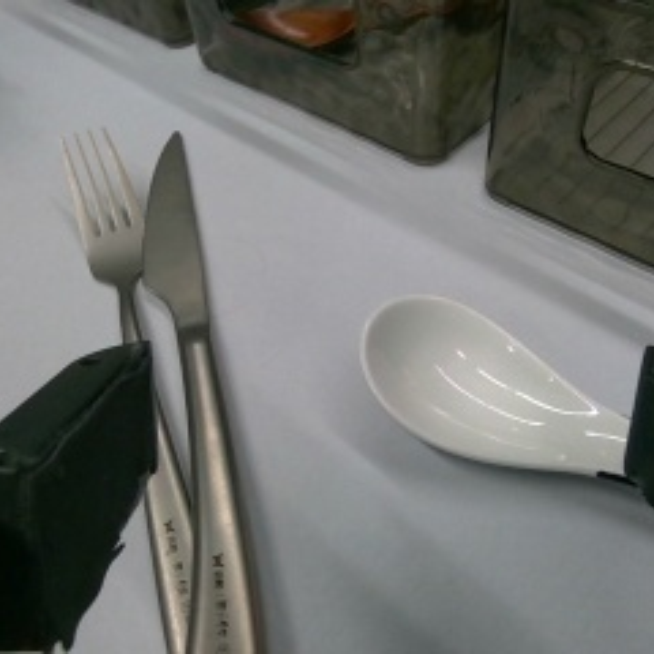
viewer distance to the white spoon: 15.3 centimetres
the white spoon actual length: 6.6 centimetres
